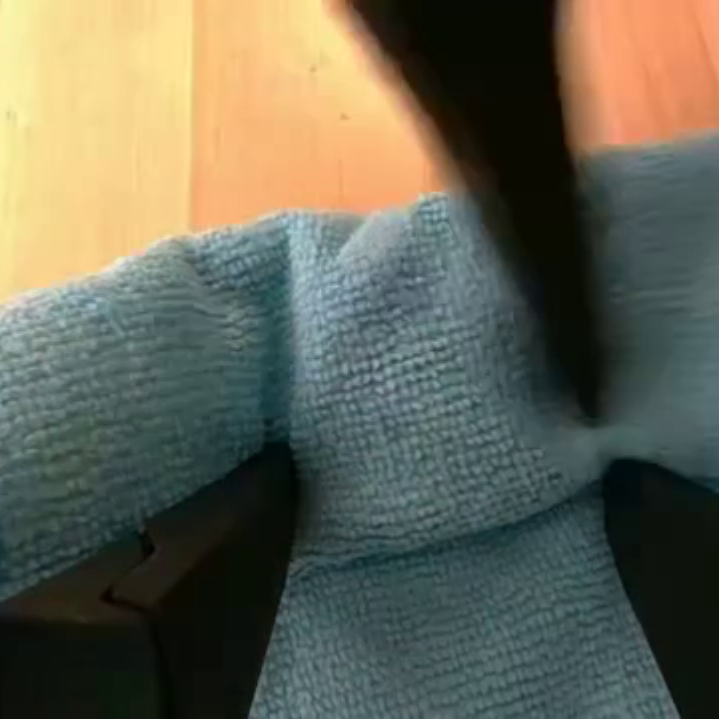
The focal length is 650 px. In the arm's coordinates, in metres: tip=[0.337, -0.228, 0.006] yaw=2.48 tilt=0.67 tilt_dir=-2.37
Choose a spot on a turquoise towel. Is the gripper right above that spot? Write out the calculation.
Turquoise towel: at (436, 460)
Going straight down, the gripper lands at: (450, 479)
Offset right in the picture ≈ -0.004 m
Offset up in the picture ≈ 0.001 m
Picture right, in the arm's axes = (cos(yaw), sin(yaw)) = (cos(2.48), sin(2.48)) = (-0.789, 0.614)
Picture up, in the arm's axes = (-sin(yaw), cos(yaw)) = (-0.614, -0.789)
Move = offset right · picture right + offset up · picture up = -0.004 · (-0.789, 0.614) + 0.001 · (-0.614, -0.789) = (0.003, -0.003) m
Target = tip + move = (0.337, -0.228) + (0.003, -0.003) = (0.340, -0.231) m
Distance to move = √(0.003² + (-0.003)²) = 0.004 m
Lined up (within 0.02 m)? 0.004 < 0.02, so yes
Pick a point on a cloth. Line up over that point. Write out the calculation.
Cloth: at (596, 422)
Going straight down, the gripper lands at: (450, 479)
Offset right in the picture ≈ 0.022 m
Offset up in the picture ≈ 0.007 m
Picture right, in the arm's axes = (cos(yaw), sin(yaw)) = (cos(2.48), sin(2.48)) = (-0.789, 0.614)
Picture up, in the arm's axes = (-sin(yaw), cos(yaw)) = (-0.614, -0.789)
Move = offset right · picture right + offset up · picture up = 0.022 · (-0.789, 0.614) + 0.007 · (-0.614, -0.789) = (-0.022, 0.008) m
Target = tip + move = (0.337, -0.228) + (-0.022, 0.008) = (0.315, -0.220) m
Distance to move = √((-0.022)² + 0.008²) = 0.023 m
Lined up to begin with (within 0.02 m)? 0.023 ≥ 0.02, so no
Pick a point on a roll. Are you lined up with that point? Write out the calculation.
Roll: at (8, 460)
Going straight down, the gripper lands at: (450, 479)
Offset right in the picture ≈ -0.064 m
Offset up in the picture ≈ -0.001 m
Picture right, in the arm's axes = (cos(yaw), sin(yaw)) = (cos(2.48), sin(2.48)) = (-0.789, 0.614)
Picture up, in the arm's axes = (-sin(yaw), cos(yaw)) = (-0.614, -0.789)
Move = offset right · picture right + offset up · picture up = -0.064 · (-0.789, 0.614) + (-0.001) · (-0.614, -0.789) = (0.051, -0.039) m
Target = tip + move = (0.337, -0.228) + (0.051, -0.039) = (0.388, -0.267) m
Distance to move = √(0.051² + (-0.039)²) = 0.064 m
Lined up (within 0.02 m)? 0.064 ≥ 0.02, so no
